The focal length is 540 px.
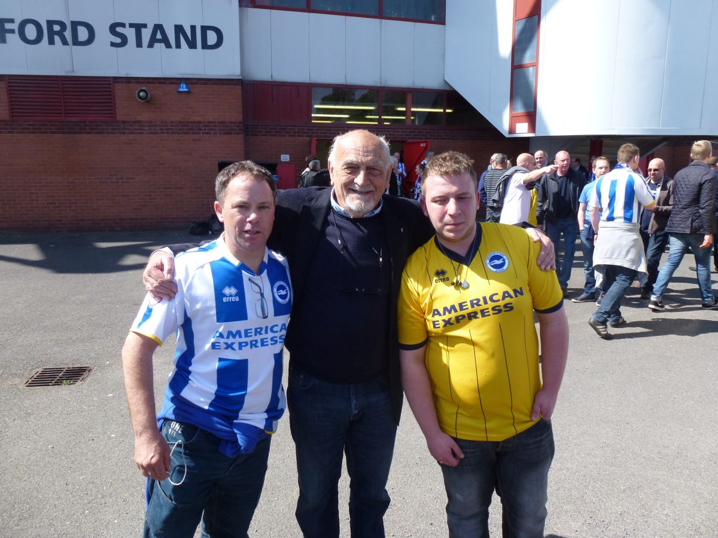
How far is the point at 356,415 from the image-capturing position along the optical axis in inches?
91.1

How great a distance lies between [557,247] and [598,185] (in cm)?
393

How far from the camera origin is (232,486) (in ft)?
7.01

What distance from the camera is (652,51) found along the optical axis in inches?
422

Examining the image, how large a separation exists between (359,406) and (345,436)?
190 millimetres

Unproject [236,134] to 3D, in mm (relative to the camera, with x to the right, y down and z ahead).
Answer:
(-2843, -3120, 12531)

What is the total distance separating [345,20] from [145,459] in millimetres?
13145

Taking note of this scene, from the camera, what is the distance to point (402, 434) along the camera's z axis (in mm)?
3811

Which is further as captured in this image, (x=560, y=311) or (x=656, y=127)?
(x=656, y=127)

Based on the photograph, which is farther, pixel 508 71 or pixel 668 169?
pixel 668 169

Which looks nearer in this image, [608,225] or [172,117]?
[608,225]

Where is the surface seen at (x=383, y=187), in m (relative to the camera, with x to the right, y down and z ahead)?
(0.10, -0.35, 2.33)

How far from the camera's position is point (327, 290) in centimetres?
228

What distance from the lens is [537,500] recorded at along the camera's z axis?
2133mm

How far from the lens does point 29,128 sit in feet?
38.7

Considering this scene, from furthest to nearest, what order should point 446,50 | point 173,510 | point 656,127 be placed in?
point 446,50
point 656,127
point 173,510

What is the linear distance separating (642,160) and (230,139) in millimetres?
10742

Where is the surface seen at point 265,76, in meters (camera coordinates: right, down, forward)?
(-2.23, -4.59, 12.93)

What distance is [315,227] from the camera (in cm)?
234

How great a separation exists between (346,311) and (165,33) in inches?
459

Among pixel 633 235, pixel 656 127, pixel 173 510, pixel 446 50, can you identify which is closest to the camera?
pixel 173 510

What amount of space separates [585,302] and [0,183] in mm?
12050

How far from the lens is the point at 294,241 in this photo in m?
2.35
